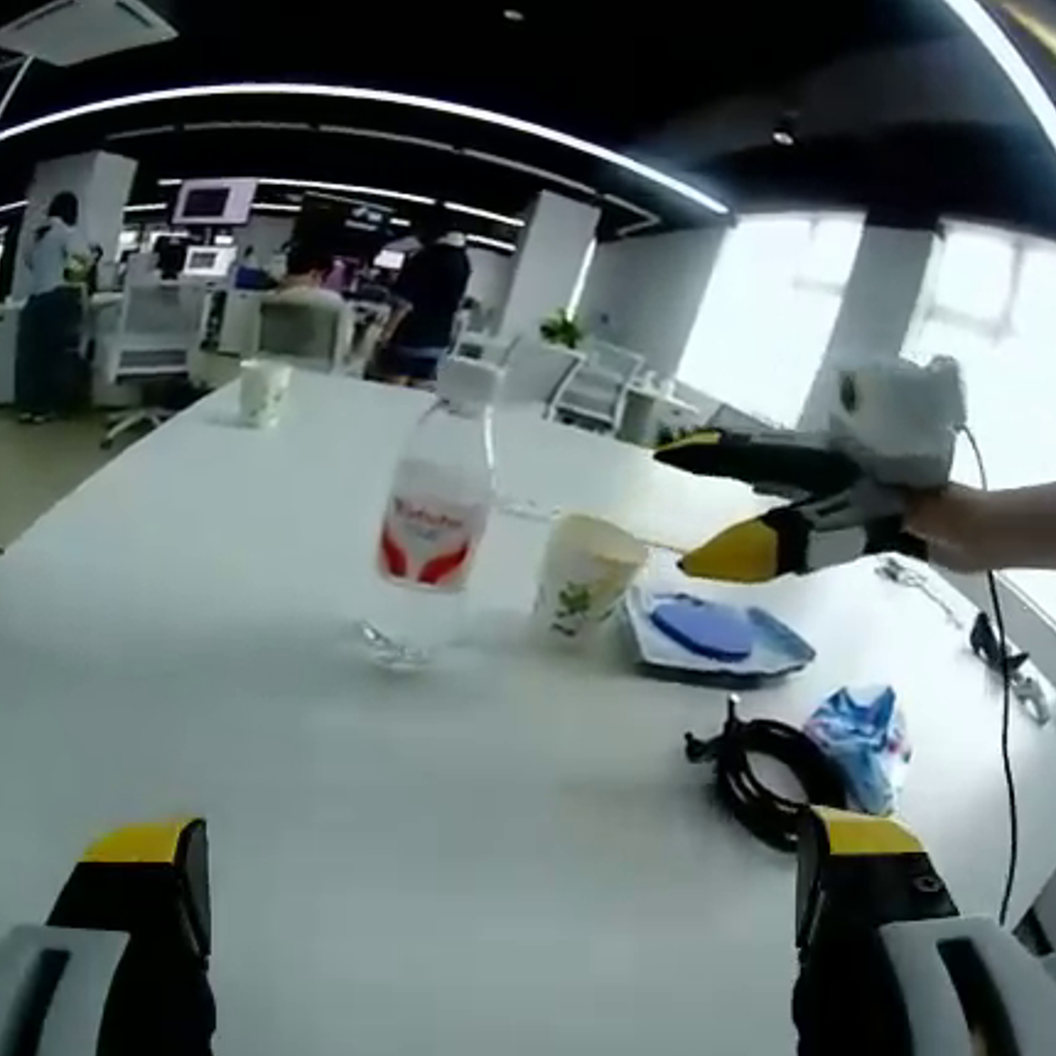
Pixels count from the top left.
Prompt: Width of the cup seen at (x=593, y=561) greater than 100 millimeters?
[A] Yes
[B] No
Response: B

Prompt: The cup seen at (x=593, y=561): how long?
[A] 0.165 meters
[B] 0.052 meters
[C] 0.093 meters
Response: C

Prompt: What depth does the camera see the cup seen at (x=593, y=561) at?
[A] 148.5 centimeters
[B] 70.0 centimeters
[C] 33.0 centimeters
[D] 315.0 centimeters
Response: C

